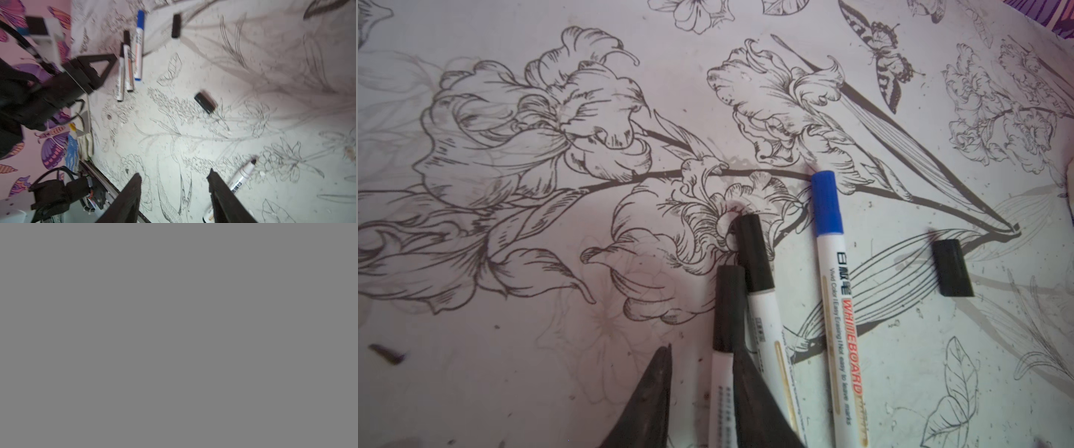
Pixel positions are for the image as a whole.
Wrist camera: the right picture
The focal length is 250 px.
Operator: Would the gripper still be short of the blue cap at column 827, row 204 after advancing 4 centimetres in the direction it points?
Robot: yes
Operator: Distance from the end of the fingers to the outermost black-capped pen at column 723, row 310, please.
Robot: The fingertips are 0.023 metres from the outermost black-capped pen at column 723, row 310.
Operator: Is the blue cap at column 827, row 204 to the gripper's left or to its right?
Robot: I'm going with right.
